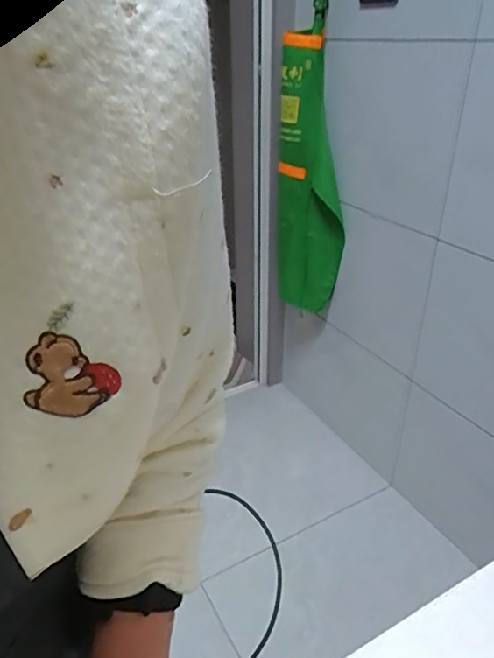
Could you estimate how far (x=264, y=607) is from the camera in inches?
48.14

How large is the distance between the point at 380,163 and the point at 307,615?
1.150 meters

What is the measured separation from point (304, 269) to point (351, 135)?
1.306 ft

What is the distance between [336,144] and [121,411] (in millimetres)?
1344

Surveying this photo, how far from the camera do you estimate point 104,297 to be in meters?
0.195

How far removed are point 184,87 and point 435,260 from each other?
1.124m

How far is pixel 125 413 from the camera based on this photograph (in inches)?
8.39

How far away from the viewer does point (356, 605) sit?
1.301m

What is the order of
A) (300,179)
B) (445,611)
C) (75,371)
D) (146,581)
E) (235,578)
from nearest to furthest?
(75,371) → (146,581) → (445,611) → (235,578) → (300,179)

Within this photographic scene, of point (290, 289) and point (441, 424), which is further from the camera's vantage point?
point (290, 289)

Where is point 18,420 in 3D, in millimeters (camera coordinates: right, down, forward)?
(-88, 35, 197)

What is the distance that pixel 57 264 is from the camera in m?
0.188

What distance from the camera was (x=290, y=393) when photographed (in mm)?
1938

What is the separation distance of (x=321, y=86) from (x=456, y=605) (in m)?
1.223

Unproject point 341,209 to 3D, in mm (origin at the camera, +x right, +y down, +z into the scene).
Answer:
(259, -329, 1415)

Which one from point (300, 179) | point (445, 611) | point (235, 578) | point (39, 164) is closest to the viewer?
point (39, 164)

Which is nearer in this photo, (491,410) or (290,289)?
(491,410)

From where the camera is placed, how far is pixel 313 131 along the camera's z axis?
136.6 centimetres

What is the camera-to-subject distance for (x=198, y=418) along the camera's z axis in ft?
1.192

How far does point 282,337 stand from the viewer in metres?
1.913

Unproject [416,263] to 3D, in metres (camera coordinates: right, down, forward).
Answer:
(0.416, -0.160, 1.263)

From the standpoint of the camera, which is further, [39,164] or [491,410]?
[491,410]

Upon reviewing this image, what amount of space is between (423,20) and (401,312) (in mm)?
669
